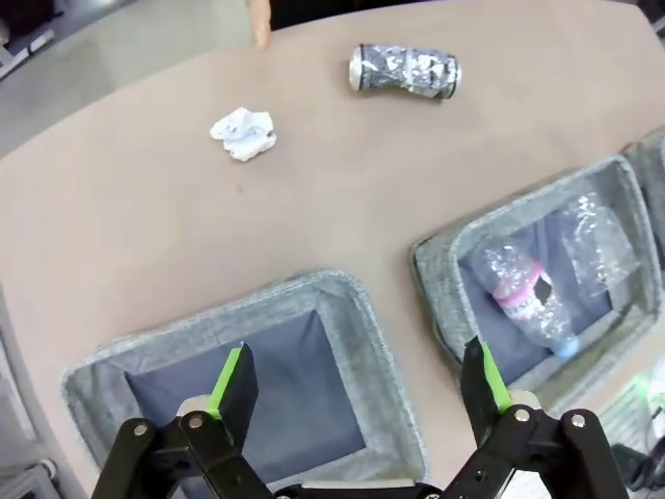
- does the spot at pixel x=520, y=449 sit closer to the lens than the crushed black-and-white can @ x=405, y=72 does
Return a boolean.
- true
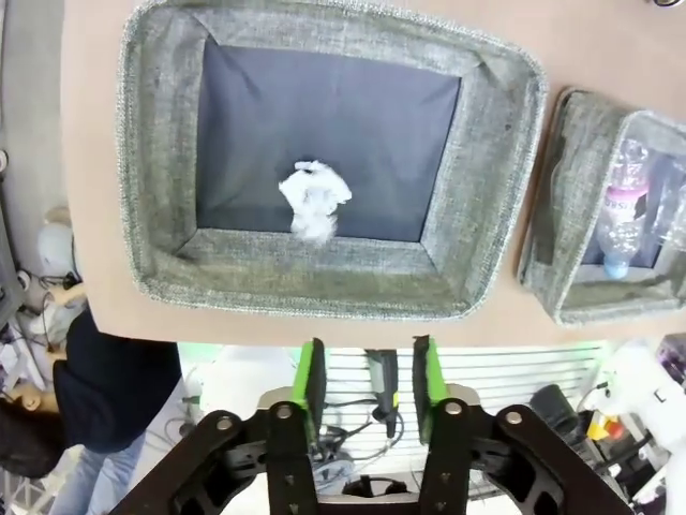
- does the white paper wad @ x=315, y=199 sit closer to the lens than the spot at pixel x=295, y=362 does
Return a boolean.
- true
